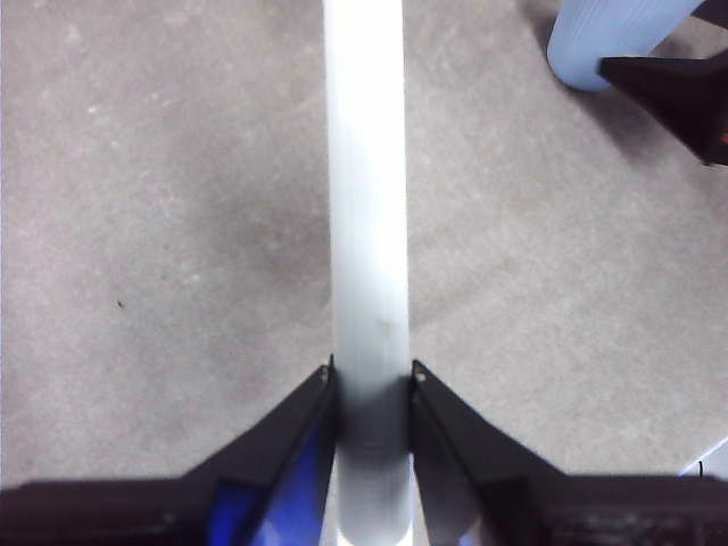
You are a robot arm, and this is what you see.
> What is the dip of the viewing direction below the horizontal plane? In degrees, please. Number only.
73
